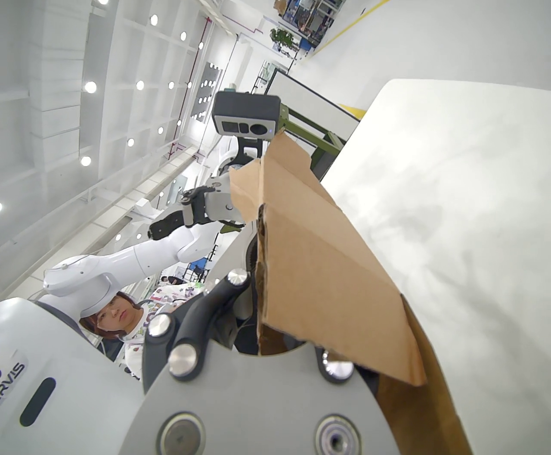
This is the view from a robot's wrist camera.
1. How far does the camera sit from pixel <227, 162>, in cm? Reply in plain English.
From the viewpoint of this photo, pixel <227, 162> is 29.2 centimeters away.
2. How far does the camera sit from pixel <120, 25>, in cm? Reply in plain English.
From the viewpoint of this photo, pixel <120, 25> is 331.4 centimeters away.
3. How far does the camera sit from pixel <399, 188>, in cm? Reply in plain English.
From the viewpoint of this photo, pixel <399, 188> is 31.9 centimeters away.
4. How far does the camera sit from pixel <221, 289>, in cm? Reply in plain English.
From the viewpoint of this photo, pixel <221, 289> is 7.7 centimeters away.
